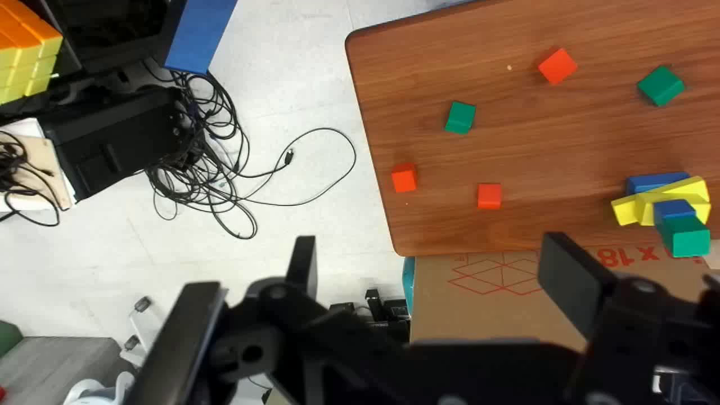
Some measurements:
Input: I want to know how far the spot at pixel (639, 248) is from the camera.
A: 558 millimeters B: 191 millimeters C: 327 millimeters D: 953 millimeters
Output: A
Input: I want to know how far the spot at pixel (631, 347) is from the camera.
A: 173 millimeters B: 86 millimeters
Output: B
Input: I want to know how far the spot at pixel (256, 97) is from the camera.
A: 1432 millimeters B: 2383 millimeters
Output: A
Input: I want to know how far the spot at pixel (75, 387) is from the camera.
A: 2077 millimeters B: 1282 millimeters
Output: A
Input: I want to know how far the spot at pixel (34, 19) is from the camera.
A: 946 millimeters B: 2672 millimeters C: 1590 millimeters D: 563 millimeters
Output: A
